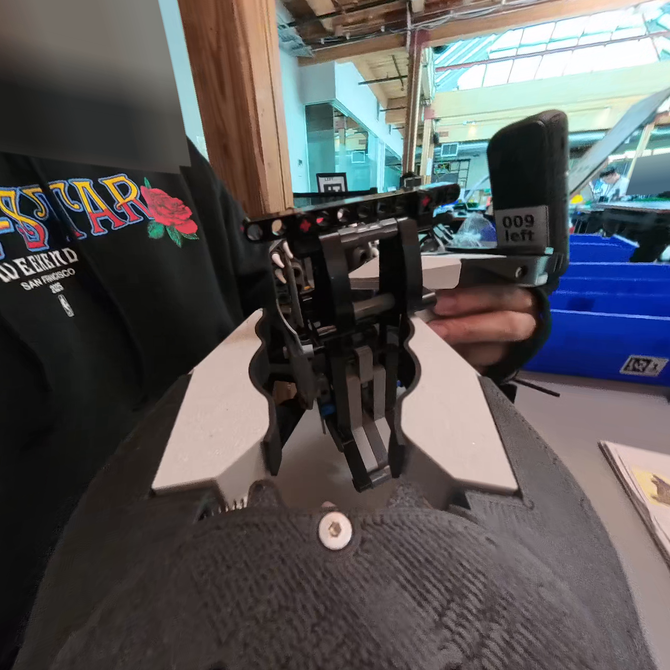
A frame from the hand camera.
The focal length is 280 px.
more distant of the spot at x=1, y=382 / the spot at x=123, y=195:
The spot at x=123, y=195
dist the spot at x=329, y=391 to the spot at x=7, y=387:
7 inches
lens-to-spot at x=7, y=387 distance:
6 inches
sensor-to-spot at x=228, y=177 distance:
31 inches
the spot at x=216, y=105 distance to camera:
28 inches
